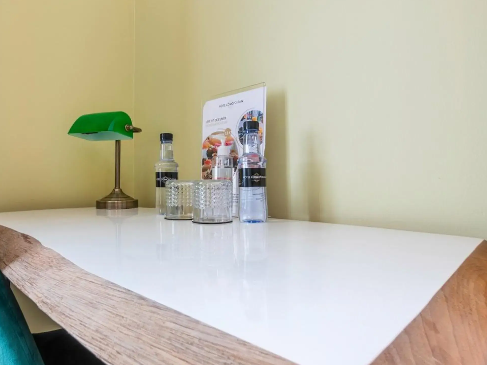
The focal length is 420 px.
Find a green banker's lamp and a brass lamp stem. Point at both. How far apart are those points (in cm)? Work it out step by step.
Green banker's lamp: pixel (108, 133), depth: about 127.4 cm
Brass lamp stem: pixel (117, 192), depth: about 132.8 cm
Gap in the image plane: about 18.1 cm
Depth gap = 132.8 - 127.4 = 5.4 cm
Total distance = sqrt(gap in the image plane^2 + depth gap^2) = sqrt(18.1^2 + 5.4^2) = 18.9 cm
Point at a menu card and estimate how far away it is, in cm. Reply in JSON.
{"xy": [231, 127], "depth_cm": 114.0}
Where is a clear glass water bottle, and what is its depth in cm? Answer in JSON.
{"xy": [252, 176], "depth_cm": 89.5}
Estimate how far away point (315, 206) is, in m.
1.025
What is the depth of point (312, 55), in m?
1.028
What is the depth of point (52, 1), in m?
1.447
